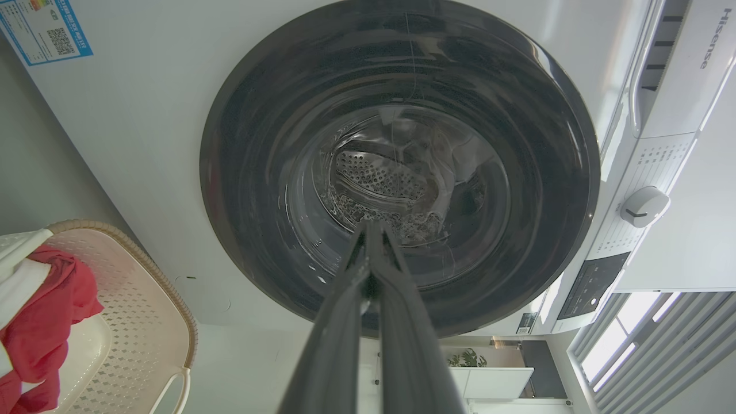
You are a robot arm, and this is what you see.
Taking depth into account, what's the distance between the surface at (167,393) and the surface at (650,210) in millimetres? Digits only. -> 743
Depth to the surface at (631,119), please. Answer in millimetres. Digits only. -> 298
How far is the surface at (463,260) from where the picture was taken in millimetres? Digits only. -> 417
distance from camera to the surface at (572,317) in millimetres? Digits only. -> 507
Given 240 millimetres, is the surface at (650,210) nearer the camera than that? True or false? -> False.
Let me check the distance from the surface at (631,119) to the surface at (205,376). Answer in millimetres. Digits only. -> 951
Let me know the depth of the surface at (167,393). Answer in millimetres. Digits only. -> 412
